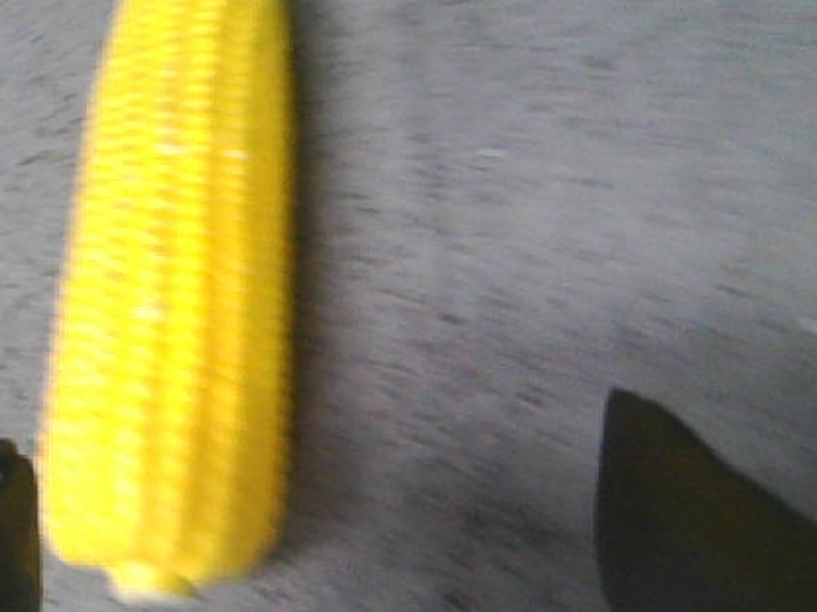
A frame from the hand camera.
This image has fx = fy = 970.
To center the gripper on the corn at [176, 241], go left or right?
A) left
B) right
A
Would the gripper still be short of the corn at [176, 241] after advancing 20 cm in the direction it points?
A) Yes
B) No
B
